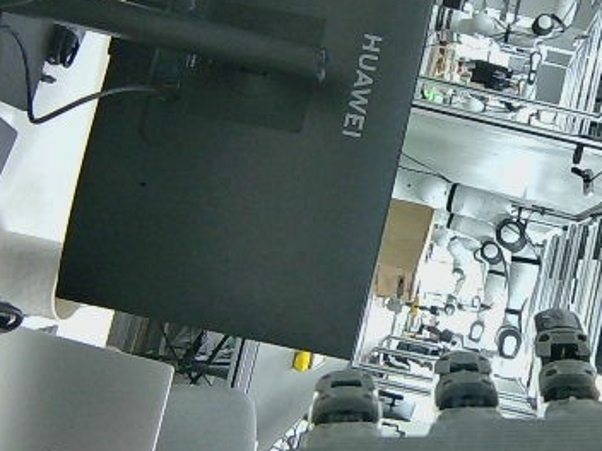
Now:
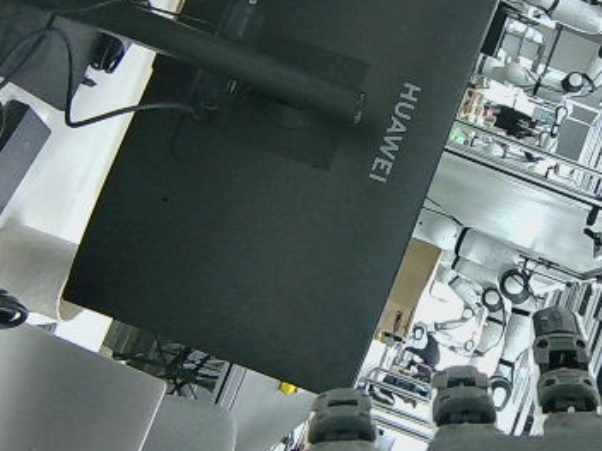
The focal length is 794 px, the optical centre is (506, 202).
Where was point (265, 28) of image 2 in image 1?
out of view
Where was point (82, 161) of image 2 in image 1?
[53, 158]
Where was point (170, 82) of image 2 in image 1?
[129, 65]
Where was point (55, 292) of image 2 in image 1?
[48, 293]
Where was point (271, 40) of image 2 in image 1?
[224, 9]
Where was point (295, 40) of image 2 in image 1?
[248, 6]
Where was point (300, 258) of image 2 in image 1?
[286, 225]
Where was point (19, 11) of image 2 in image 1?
out of view
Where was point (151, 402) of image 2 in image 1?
[162, 390]
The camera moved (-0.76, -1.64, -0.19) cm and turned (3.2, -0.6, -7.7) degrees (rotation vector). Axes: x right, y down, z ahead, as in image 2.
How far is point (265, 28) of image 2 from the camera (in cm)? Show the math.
In image 1: out of view, so can't triangulate
Depth by eye: about 77.0 cm
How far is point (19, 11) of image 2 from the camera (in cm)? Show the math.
In image 1: out of view, so can't triangulate
Depth by eye: about 66.0 cm
